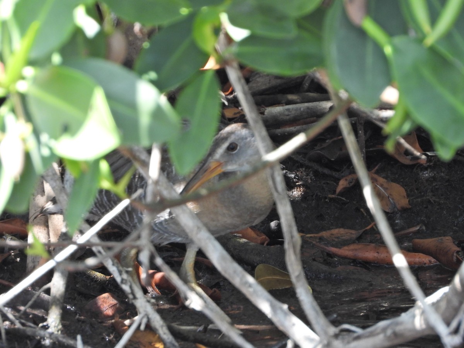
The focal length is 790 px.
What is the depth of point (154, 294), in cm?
72.3
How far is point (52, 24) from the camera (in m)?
0.375
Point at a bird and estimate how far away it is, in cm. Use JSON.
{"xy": [211, 207], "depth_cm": 72.5}
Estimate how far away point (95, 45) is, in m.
0.398
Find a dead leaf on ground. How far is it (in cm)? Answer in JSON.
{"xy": [376, 253], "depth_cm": 75.4}
